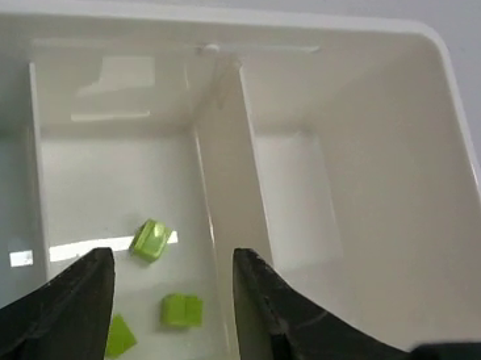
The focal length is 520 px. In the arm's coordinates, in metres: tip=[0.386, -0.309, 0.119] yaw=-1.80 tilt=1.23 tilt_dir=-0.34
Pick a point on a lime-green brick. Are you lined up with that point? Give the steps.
Lime-green brick: at (151, 238)
Where the gripper would land, going straight down: (125, 303)
Offset right in the picture ≈ 0.009 m
Offset up in the picture ≈ 0.030 m
Picture right, in the arm's axes = (cos(yaw), sin(yaw)) = (cos(-1.80), sin(-1.80)) = (-0.227, -0.974)
Picture up, in the arm's axes = (-sin(yaw), cos(yaw)) = (0.974, -0.227)
Move = offset right × picture right + offset up × picture up = 0.009 × (-0.227, -0.974) + 0.030 × (0.974, -0.227) = (0.027, -0.016) m
New position = tip + move = (0.386, -0.309) + (0.027, -0.016) = (0.413, -0.325) m
Distance to move = √(0.027² + (-0.016)²) = 0.031 m
Lined up (within 0.02 m)? 0.031 ≥ 0.02, so no
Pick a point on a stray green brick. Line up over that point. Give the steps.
Stray green brick: at (180, 308)
Where the gripper would land, going straight down: (125, 303)
Offset right in the picture ≈ 0.024 m
Offset up in the picture ≈ -0.003 m
Picture right, in the arm's axes = (cos(yaw), sin(yaw)) = (cos(-1.80), sin(-1.80)) = (-0.227, -0.974)
Picture up, in the arm's axes = (-sin(yaw), cos(yaw)) = (0.974, -0.227)
Move = offset right × picture right + offset up × picture up = 0.024 × (-0.227, -0.974) + (-0.003) × (0.974, -0.227) = (-0.008, -0.023) m
New position = tip + move = (0.386, -0.309) + (-0.008, -0.023) = (0.378, -0.332) m
Distance to move = √((-0.008)² + (-0.023)²) = 0.024 m
Lined up before the move (within 0.02 m)? 0.024 ≥ 0.02, so no
